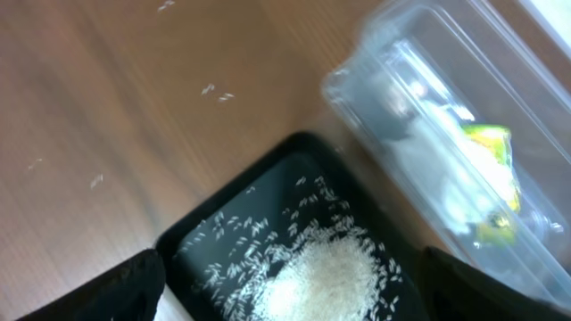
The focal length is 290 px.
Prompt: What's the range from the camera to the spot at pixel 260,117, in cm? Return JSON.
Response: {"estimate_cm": 32.1}

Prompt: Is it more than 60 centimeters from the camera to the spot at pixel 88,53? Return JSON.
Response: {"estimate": false}

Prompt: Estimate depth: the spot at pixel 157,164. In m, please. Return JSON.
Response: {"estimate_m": 0.291}

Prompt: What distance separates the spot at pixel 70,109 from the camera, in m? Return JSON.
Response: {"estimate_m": 0.289}

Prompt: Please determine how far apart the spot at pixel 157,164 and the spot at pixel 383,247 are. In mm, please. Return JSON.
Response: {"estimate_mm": 250}

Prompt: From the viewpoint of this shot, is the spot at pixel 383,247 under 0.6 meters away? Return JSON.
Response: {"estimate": true}

